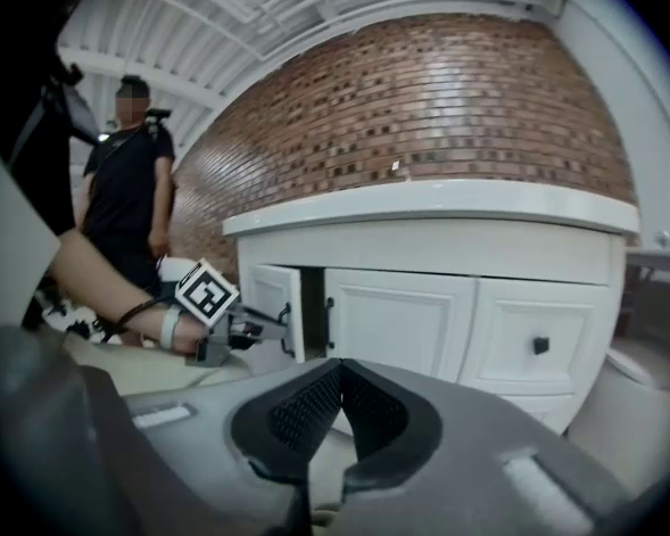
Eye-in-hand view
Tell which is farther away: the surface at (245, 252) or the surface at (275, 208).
surface at (245, 252)

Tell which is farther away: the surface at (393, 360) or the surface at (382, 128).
surface at (382, 128)

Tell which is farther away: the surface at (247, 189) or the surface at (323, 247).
surface at (247, 189)

